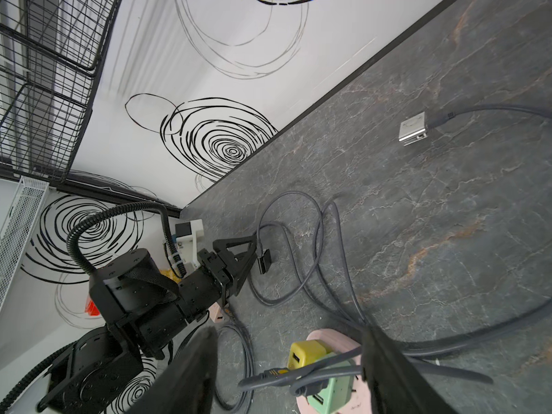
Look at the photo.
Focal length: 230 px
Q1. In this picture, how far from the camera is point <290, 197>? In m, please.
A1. 0.436 meters

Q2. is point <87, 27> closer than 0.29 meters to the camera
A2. No

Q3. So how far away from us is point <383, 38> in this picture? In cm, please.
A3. 36.1 centimeters

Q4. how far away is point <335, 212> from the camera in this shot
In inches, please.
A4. 13.6 inches

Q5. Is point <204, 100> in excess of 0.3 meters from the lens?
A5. Yes

